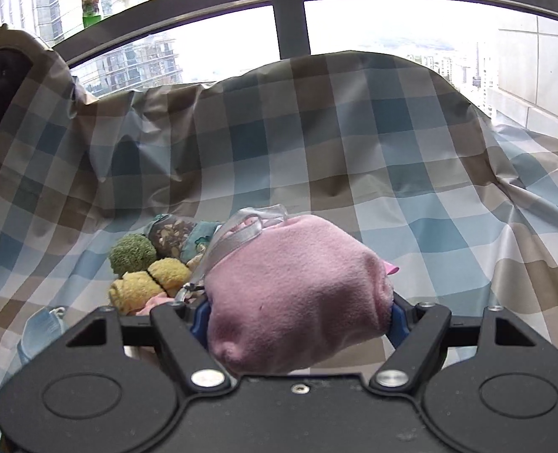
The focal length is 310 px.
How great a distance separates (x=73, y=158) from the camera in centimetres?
54.8

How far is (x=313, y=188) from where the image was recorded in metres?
0.488

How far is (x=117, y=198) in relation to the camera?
553 millimetres

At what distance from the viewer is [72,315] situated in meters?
0.336

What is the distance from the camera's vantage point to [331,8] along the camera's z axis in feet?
2.003

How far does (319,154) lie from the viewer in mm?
497

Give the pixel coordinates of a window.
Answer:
(378, 20)

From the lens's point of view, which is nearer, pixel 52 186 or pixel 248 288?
pixel 248 288

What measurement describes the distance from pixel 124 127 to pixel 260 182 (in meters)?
0.294

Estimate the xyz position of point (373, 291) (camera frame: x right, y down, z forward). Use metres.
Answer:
(0.032, 0.023, 0.105)

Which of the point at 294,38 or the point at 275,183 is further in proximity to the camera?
the point at 294,38

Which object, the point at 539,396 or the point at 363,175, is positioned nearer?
the point at 539,396

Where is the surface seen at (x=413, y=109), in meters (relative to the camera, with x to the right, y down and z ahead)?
(0.228, -0.200, 0.482)

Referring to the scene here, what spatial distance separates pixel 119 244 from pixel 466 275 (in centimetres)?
41.5

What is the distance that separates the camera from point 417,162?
458 millimetres

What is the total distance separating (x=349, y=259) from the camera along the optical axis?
0.109 meters

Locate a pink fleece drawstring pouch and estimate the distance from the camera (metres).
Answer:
[294,289], 0.103 metres

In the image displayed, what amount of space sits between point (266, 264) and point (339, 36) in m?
0.698

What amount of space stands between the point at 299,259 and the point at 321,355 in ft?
0.115
